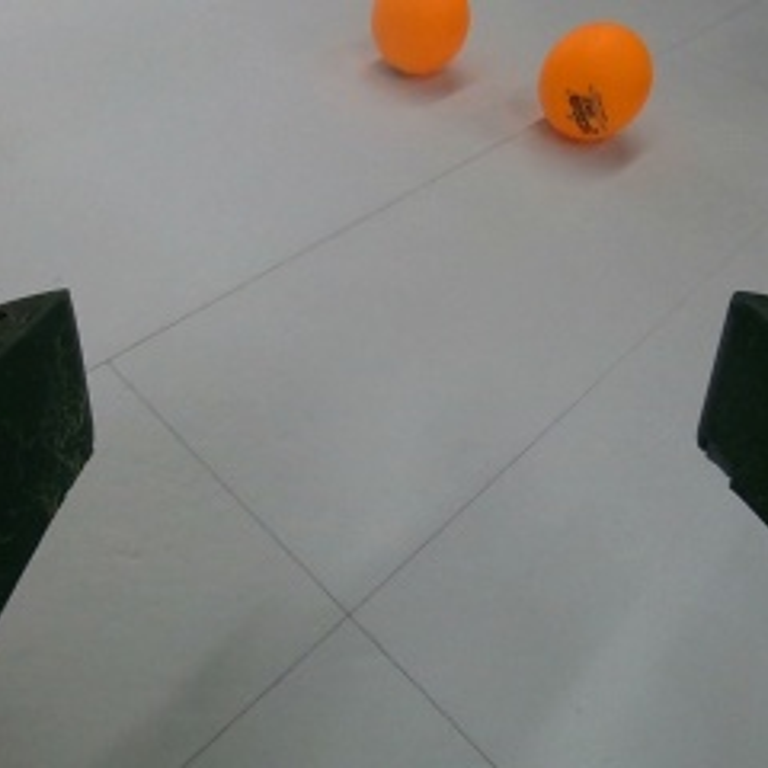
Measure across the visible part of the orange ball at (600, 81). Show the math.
Physical span ≈ 3.9 cm
Endpoints: (539, 81), (651, 81)
Span in the image = 651 − 539 = 112 px
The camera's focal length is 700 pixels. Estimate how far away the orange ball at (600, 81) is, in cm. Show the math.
Depth = focal length × physical span ÷ span in the image = 700 × 3.9 ÷ 112 = 24.4 cm
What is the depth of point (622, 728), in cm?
13.1
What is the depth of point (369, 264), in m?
0.213
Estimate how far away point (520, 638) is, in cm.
14.1
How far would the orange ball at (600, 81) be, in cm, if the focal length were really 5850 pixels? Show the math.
Depth = focal length × physical span ÷ span in the image = 5850 × 3.9 ÷ 112 = 203.7 cm
